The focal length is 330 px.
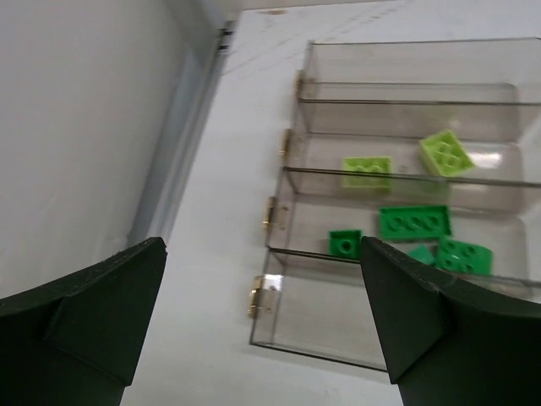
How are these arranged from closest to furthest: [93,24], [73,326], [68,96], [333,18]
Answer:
[73,326] < [68,96] < [93,24] < [333,18]

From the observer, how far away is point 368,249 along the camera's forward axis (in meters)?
0.138

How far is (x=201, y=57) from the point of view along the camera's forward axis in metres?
0.599

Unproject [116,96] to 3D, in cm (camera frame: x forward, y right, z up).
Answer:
(41.9, -20.0, 14.2)

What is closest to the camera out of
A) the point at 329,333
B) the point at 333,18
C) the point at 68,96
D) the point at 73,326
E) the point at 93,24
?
the point at 73,326

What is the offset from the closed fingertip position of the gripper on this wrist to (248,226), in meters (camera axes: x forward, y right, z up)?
(0.218, -0.022, -0.004)

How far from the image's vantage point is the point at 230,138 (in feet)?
1.376

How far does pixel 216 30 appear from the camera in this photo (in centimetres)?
55.5

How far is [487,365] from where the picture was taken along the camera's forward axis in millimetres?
61

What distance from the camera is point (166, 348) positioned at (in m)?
0.336

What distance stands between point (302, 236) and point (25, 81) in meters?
0.302

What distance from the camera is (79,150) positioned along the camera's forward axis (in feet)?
1.207

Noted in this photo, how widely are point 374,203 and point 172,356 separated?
10.11 inches

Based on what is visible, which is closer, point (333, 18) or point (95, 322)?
point (95, 322)

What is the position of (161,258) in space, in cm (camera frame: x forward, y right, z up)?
(14.8, -5.0, -2.3)

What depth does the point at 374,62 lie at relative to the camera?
1.235ft

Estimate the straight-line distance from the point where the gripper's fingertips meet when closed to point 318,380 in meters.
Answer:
0.205

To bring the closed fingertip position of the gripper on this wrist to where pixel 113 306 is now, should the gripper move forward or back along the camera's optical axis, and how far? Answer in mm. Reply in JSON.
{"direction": "back", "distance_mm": 45}

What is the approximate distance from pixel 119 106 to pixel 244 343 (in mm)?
332

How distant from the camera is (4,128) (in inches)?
11.34

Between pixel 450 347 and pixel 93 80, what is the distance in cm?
43.3

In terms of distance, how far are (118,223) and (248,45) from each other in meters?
0.310

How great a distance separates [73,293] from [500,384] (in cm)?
9.8

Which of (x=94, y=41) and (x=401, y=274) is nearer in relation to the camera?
(x=401, y=274)

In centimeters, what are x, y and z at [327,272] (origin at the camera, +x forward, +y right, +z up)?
(32.7, 5.4, -6.4)

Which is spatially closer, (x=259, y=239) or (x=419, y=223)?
(x=419, y=223)

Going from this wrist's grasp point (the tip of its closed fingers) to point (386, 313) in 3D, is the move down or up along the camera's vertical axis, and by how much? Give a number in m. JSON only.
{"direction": "down", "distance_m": 0.021}
